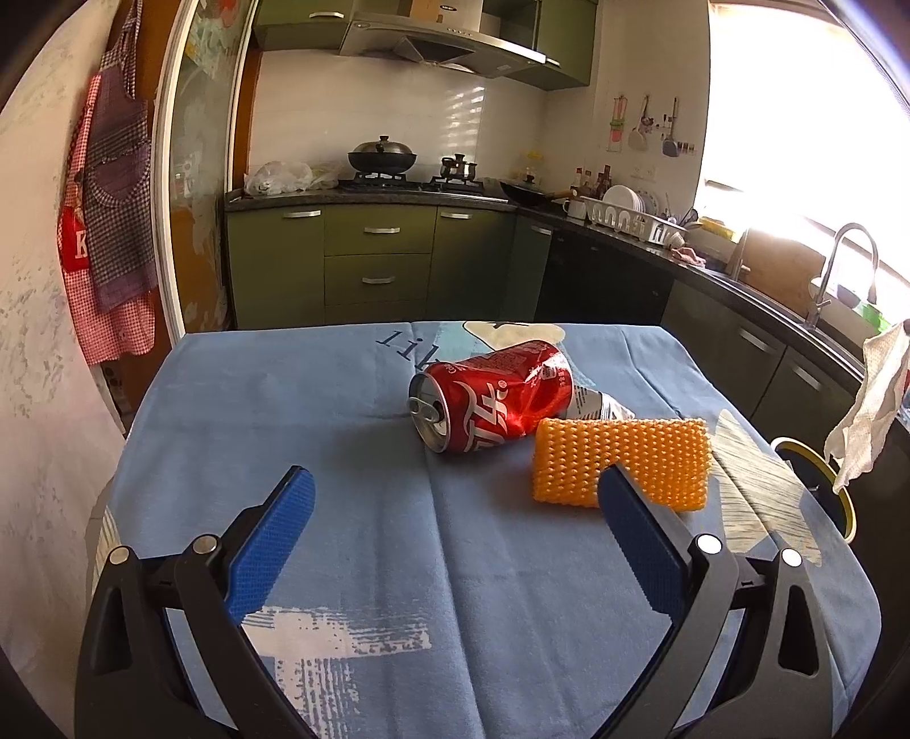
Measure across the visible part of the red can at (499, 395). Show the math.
Real span: about 12.0 cm
Endpoints: (411, 416), (572, 379)
Span in pixels = sqrt((572 - 411)^2 + (416 - 379)^2) = 165 px
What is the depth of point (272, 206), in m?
1.099
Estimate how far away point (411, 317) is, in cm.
160.2
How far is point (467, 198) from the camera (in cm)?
140.8
